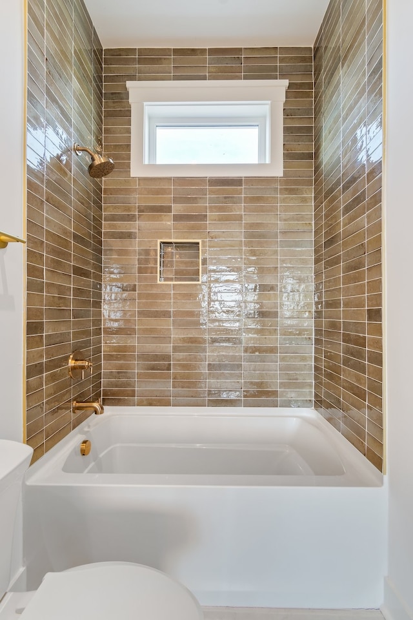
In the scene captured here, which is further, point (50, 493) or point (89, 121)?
point (89, 121)

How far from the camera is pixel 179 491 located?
4.16 ft

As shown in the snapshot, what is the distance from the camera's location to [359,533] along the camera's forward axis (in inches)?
49.9

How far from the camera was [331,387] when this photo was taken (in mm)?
1854

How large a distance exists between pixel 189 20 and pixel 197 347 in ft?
6.50

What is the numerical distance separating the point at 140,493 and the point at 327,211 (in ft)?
5.59

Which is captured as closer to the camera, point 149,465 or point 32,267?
point 32,267

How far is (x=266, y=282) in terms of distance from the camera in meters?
2.21

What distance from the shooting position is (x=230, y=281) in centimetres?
221

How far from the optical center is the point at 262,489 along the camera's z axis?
1262mm

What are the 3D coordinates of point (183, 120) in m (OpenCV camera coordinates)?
(-0.16, -1.31, 2.32)

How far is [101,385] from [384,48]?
7.29 feet

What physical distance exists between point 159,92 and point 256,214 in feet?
3.36

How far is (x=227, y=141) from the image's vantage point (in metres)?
2.32

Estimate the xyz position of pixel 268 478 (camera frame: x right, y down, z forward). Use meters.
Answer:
(0.25, 0.67, 1.34)

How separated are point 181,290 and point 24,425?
1.22 metres

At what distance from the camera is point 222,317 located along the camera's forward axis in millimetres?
2207

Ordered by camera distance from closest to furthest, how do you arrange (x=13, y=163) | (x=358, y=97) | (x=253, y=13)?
(x=13, y=163)
(x=358, y=97)
(x=253, y=13)

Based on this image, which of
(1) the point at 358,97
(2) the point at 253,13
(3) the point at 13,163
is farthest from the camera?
(2) the point at 253,13

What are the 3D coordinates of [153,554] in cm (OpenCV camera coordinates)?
(-20, 93, 127)

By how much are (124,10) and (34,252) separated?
1.62 m

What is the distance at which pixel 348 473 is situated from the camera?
135 centimetres
